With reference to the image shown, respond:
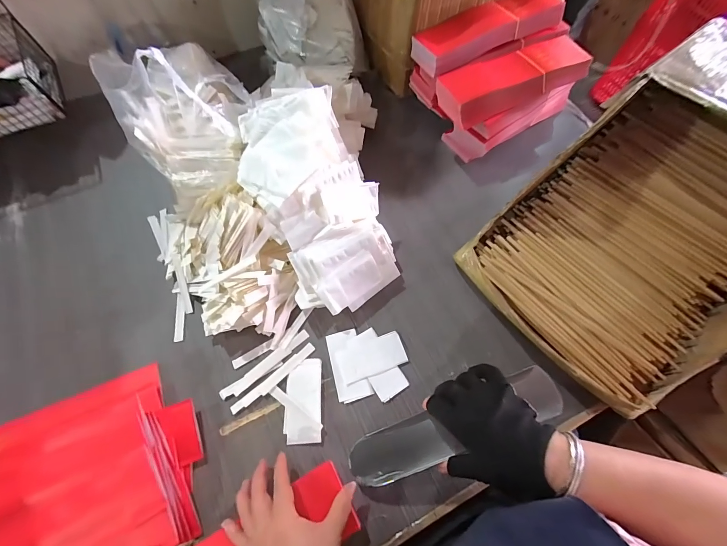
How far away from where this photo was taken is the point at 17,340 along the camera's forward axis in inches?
18.08

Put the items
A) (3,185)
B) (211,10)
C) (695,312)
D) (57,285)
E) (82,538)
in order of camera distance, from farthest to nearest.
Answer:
(211,10)
(3,185)
(57,285)
(695,312)
(82,538)

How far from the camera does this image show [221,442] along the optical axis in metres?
0.417

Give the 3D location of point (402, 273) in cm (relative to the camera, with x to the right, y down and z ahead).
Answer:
(6.3, 0.1, 52.0)

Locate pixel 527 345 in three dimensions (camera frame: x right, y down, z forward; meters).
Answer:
(0.236, 0.104, 0.466)

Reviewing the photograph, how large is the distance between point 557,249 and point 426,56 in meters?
0.395

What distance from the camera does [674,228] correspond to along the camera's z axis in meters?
0.456

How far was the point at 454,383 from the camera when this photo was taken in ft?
1.180

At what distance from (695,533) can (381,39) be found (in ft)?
2.659

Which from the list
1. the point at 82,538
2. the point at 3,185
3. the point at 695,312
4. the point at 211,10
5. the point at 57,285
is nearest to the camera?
the point at 82,538

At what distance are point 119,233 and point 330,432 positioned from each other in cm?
46.9

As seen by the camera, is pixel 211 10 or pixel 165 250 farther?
pixel 211 10

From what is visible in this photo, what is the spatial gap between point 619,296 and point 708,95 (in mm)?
268

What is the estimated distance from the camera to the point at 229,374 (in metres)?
0.451

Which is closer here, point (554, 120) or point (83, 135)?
point (83, 135)

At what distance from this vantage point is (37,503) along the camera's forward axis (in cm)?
34.5

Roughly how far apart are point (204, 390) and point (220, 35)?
29.10 inches

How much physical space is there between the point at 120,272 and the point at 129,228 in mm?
80

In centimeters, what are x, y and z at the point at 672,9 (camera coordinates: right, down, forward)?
(130.0, -110.9, 135.7)

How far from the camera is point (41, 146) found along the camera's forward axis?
23.06 inches

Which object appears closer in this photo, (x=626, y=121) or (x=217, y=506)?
(x=217, y=506)

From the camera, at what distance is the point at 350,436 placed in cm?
42.2

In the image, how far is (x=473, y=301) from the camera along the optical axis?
0.497 meters
